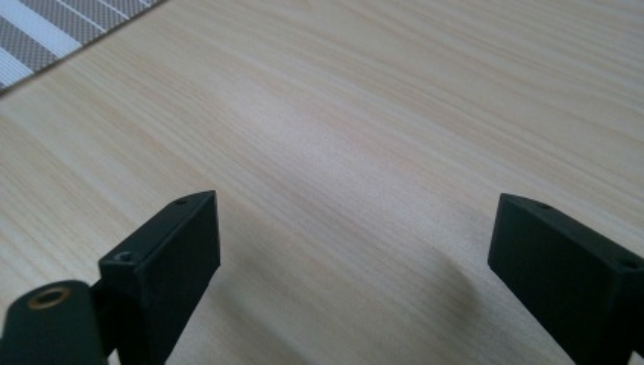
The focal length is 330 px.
camera-to-point x=43, y=136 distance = 5.1 in
range to point x=160, y=301 = 2.5 in
point x=313, y=257 camera range = 4.3 in
viewer distance to point x=547, y=111 = 5.7 in
point x=41, y=277 z distance from camera = 4.1 in
point x=482, y=236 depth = 4.5 in
point x=219, y=280 z-depth = 4.1 in
estimated 3D distance, point x=219, y=280 to point x=41, y=277 = 2.2 in
